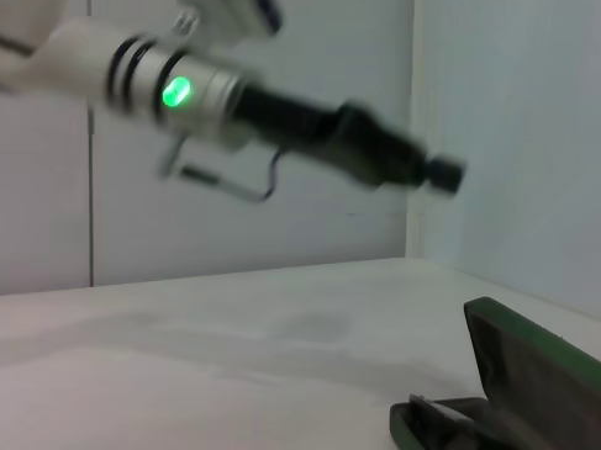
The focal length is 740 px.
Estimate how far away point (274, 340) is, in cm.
62.5
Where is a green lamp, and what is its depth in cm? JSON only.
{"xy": [177, 91], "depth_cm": 44.0}
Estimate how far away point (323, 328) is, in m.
0.661
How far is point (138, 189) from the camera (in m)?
0.793
